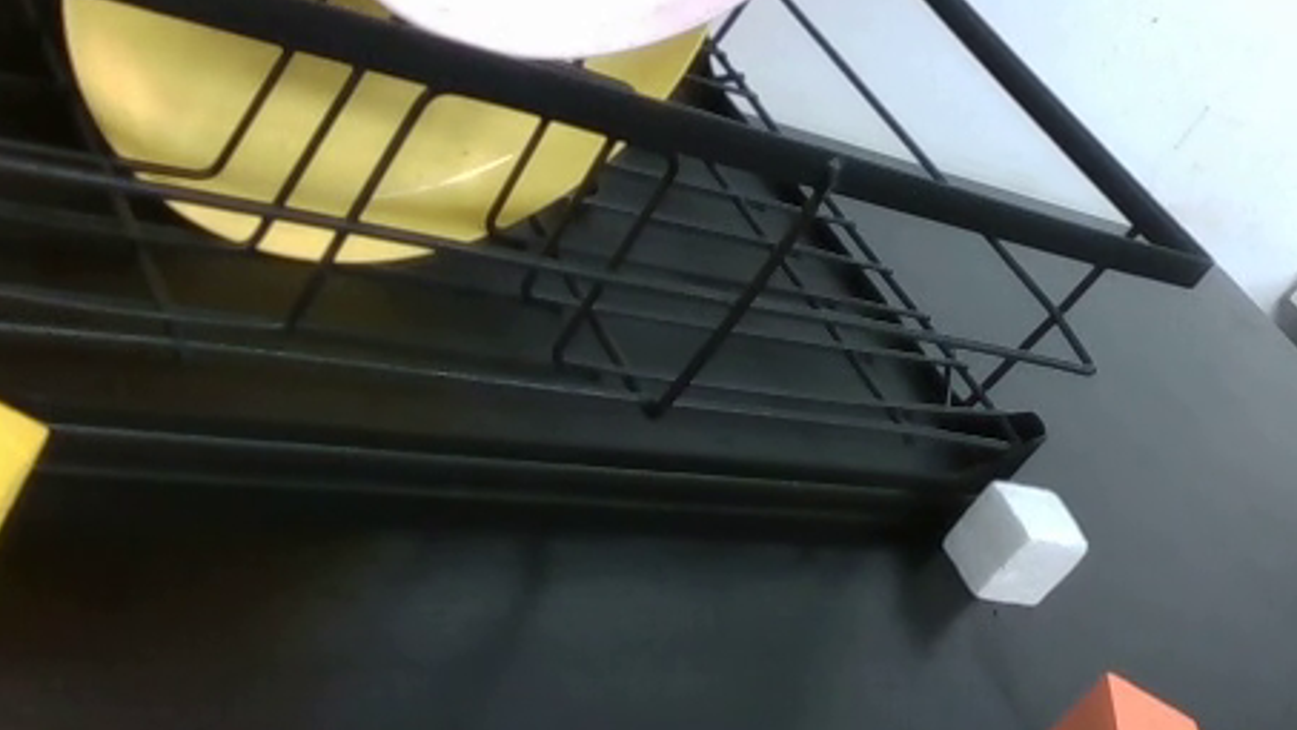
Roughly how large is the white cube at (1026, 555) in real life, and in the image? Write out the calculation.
True size ≈ 4.2 cm
Edge pixels: (974, 503), (1055, 584)
Size in pixels = √((1055 - 974)² + (584 - 503)²) = 115 px
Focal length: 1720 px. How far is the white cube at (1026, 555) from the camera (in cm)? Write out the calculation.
Distance from the camera = focal length × true size / size in pixels = 1720 × 4.2 / 115 = 62.8 cm
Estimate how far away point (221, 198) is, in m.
0.42
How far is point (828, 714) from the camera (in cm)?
50.9
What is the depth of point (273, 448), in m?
0.43
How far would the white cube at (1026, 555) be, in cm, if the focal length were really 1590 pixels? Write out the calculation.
Distance from the camera = focal length × true size / size in pixels = 1590 × 4.2 / 115 = 58.1 cm
